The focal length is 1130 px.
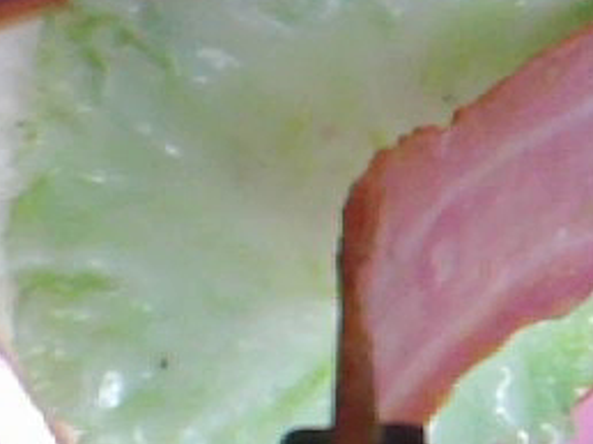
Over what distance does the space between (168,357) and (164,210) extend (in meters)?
0.024

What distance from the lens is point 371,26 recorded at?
0.165 m

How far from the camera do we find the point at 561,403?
0.660 ft

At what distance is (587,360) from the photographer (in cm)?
19.9

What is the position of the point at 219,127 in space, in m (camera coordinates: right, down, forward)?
(-0.011, -0.013, 0.160)

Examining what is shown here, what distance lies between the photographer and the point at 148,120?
15.8cm

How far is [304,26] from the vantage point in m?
0.161

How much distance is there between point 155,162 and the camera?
0.159 m

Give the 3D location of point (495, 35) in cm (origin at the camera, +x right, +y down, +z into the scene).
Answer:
(3.0, -2.8, 17.2)

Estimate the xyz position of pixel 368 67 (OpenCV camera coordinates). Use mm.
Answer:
(11, -23, 166)

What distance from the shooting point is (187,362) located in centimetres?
17.3

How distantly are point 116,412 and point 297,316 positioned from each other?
3.1 centimetres

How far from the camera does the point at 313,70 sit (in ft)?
0.535

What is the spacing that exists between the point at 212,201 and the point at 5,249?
0.029 meters

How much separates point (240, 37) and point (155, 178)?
0.023 metres

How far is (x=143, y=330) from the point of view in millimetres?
169
